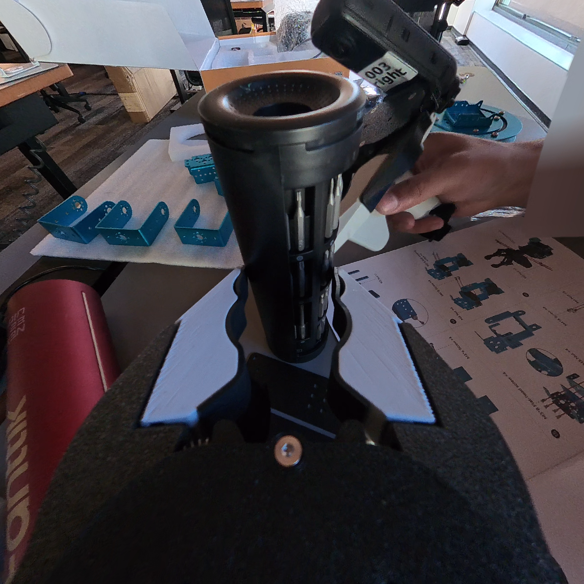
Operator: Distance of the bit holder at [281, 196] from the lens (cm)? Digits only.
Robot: 8.5
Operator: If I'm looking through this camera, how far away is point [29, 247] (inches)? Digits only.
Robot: 12.4
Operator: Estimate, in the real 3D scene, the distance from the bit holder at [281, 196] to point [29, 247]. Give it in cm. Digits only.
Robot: 40.5
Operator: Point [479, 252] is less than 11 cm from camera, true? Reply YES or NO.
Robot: NO.
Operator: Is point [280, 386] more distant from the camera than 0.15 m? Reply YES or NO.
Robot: YES.
